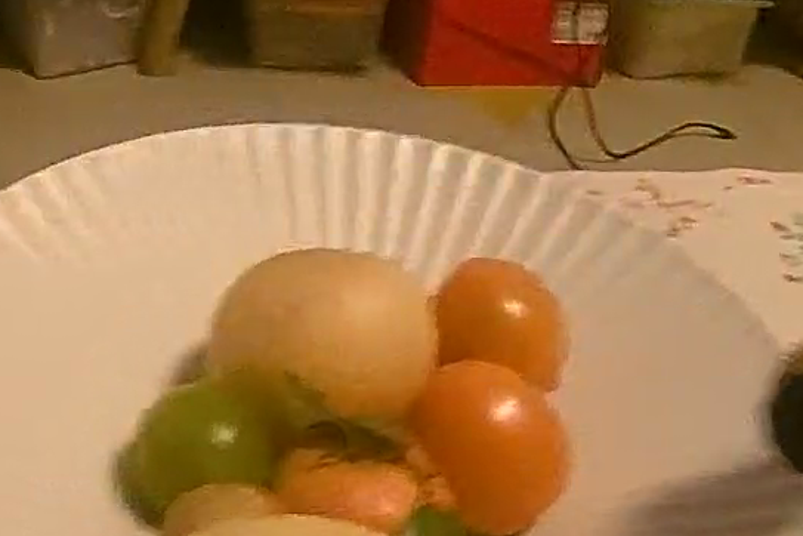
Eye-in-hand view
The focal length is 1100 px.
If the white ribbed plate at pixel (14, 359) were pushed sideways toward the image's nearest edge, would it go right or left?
left
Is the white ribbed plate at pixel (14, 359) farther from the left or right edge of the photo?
right
